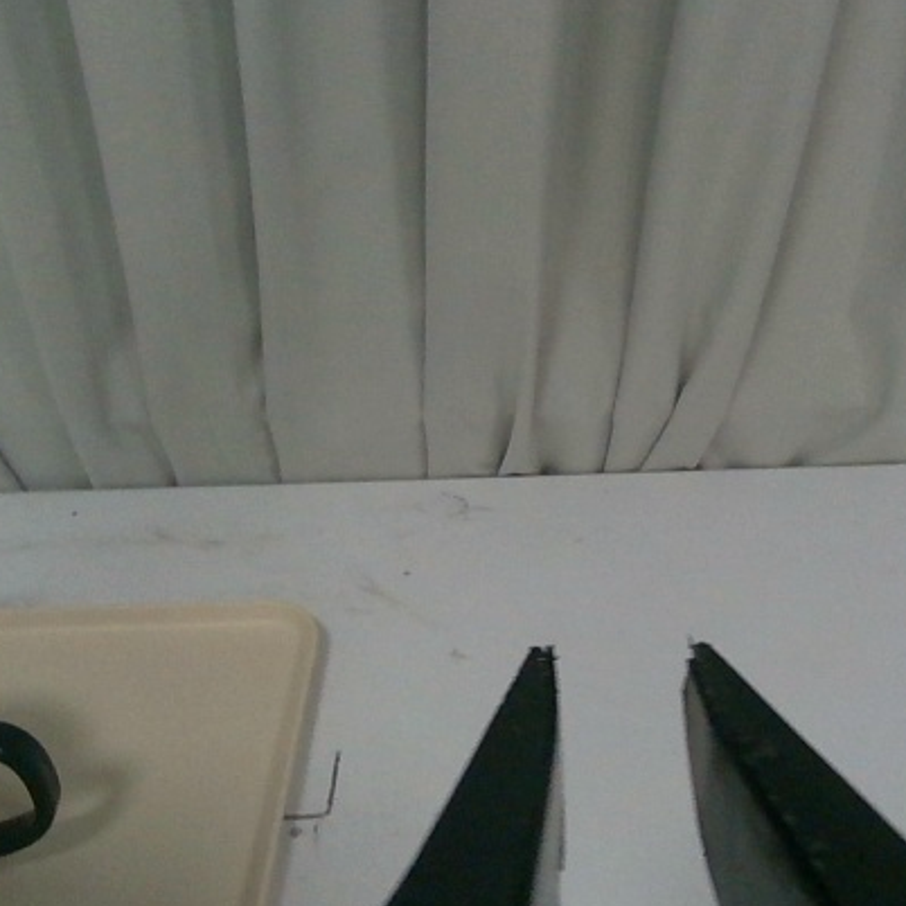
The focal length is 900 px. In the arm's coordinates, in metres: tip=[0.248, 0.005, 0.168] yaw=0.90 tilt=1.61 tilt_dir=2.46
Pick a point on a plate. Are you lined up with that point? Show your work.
Plate: pixel (212, 812)
Where the gripper would land if lowered straight down: below the image
Offset right in the image ≈ -0.140 m
Offset up in the image ≈ 0.196 m
Image right, in the arm's axes = (cos(yaw), sin(yaw)) = (cos(0.90), sin(0.90)) = (0.622, 0.783)
Image up, in the arm's axes = (-sin(yaw), cos(yaw)) = (-0.783, 0.622)
Move = offset right × image right + offset up × image up = -0.140 × (0.622, 0.783) + 0.196 × (-0.783, 0.622) = (-0.241, 0.012) m
Goal = tip + move = (0.248, 0.005) + (-0.241, 0.012) = (0.007, 0.017) m
Length of the move = √((-0.241)² + 0.012²) = 0.241 m
Lined up (within 0.02 m)? 0.241 ≥ 0.02, so no
